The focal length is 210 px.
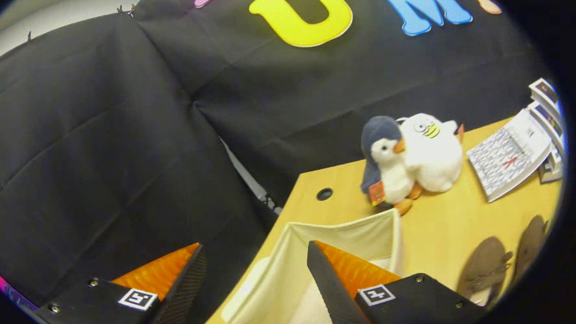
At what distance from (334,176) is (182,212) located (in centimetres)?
59.8

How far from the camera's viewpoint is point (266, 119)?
0.87 m

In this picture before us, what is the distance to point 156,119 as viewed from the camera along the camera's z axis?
0.73 m

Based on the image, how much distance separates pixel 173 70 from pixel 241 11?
46.6cm

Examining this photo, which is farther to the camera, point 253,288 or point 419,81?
point 419,81

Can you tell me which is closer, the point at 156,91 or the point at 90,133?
the point at 90,133

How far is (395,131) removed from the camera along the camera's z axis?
394 mm

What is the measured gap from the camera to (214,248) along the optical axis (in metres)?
0.80

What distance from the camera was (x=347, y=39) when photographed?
0.59 m

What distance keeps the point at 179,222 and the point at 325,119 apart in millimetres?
720

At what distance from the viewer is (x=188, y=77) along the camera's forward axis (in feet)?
2.76

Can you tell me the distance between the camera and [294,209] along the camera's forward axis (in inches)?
27.30

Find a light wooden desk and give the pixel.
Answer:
[441, 226]

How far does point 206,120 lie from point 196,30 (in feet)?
1.65

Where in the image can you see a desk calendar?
(510, 158)

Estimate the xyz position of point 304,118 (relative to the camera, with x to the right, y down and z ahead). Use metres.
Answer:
(0.068, -0.193, 0.816)

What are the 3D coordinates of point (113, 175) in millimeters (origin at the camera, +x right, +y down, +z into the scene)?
(-594, 55, 552)

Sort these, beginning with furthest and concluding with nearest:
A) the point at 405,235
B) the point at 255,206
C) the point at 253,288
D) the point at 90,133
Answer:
the point at 255,206 > the point at 90,133 > the point at 405,235 > the point at 253,288

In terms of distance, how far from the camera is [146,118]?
69.1 centimetres
